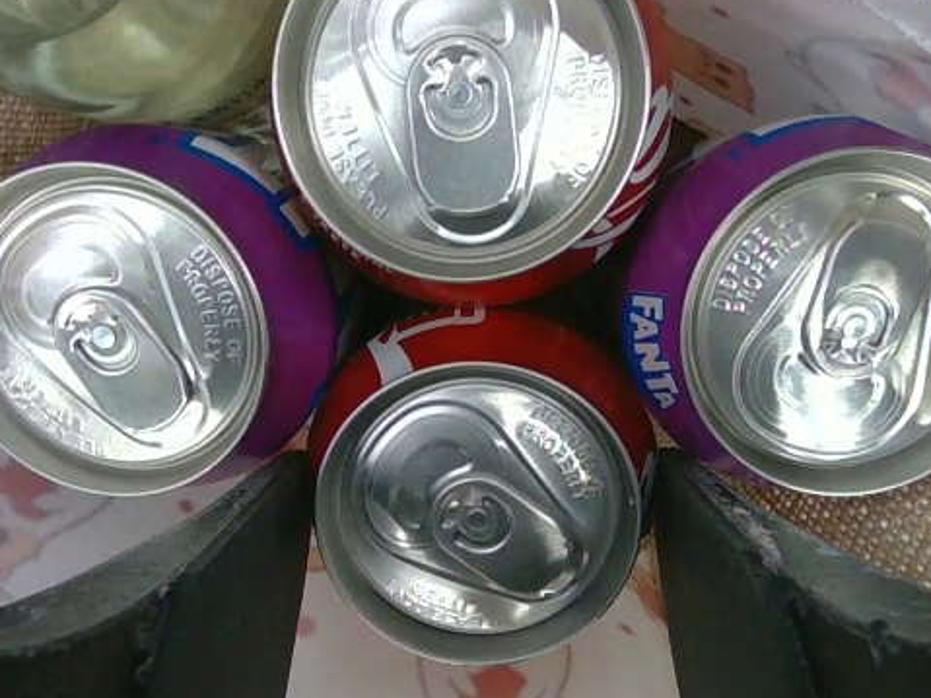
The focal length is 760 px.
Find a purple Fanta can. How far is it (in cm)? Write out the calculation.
Location: (828, 302)
Opposite edges: (761, 477), (898, 134)
Apparent size = sqrt((898 - 761)^2 + (477 - 134)^2) = 369 px
Physical size: about 5.6 cm
Distance = focal length * physical size / apparent size = 760 * 5.6 / 369 = 11.5 cm
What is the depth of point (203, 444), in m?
0.124
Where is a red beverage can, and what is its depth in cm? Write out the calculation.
Location: (475, 74)
Opposite edges: (275, 100), (671, 100)
Apparent size = 671 - 275 = 396 px
Physical size: about 5.8 cm
Distance = focal length * physical size / apparent size = 760 * 5.8 / 396 = 11.1 cm
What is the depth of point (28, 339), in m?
0.120
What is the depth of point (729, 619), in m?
0.095
